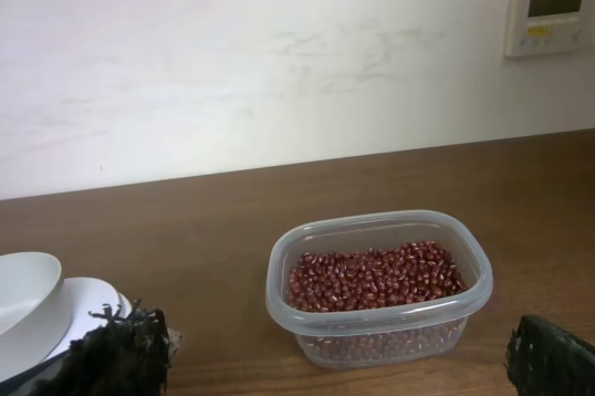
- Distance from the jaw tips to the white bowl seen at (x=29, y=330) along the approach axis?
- 4.2 inches along the approach axis.
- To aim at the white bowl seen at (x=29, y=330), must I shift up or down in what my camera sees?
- I'd say down.
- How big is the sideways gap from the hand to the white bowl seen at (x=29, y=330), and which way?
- Something like 8.3 inches left.
